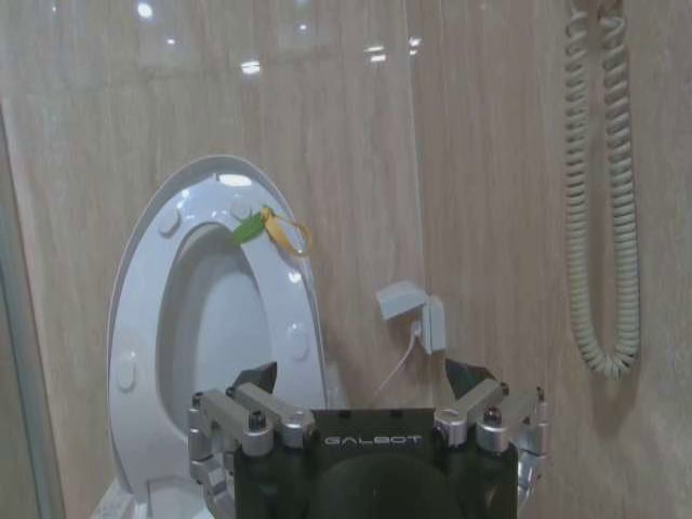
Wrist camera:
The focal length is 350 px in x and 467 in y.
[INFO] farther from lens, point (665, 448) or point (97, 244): point (97, 244)
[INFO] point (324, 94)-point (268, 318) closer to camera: point (268, 318)
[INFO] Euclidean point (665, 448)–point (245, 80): 963 millimeters
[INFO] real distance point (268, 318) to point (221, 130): 503 millimeters
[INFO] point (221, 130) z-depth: 928 millimeters
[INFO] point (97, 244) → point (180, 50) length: 447 millimeters
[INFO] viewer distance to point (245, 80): 922 millimeters
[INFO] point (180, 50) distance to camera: 903 millimeters
